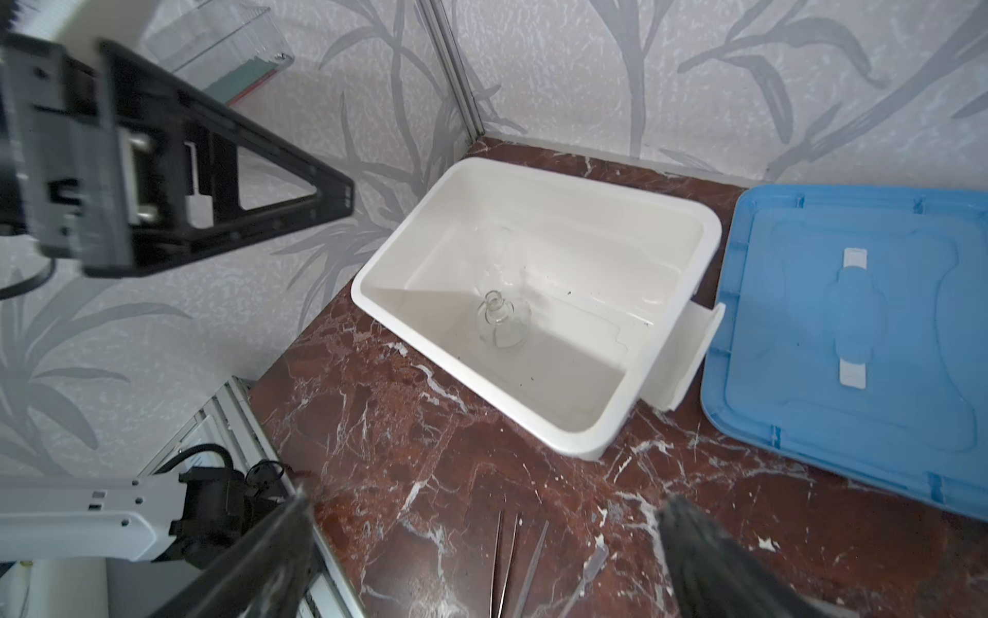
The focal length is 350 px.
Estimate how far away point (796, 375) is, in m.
0.362
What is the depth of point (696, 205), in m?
0.310
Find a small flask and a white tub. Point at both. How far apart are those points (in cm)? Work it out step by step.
Small flask: at (502, 314), depth ≈ 50.9 cm
White tub: at (605, 252), depth ≈ 41.4 cm
Offset in the image plane ≈ 13.6 cm
Depth offset = 50.9 − 41.4 = 9.5 cm
Straight-line distance = √(offset in the image plane² + depth offset²) = √(13.6² + 9.5²) = 16.6 cm
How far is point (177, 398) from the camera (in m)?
0.628
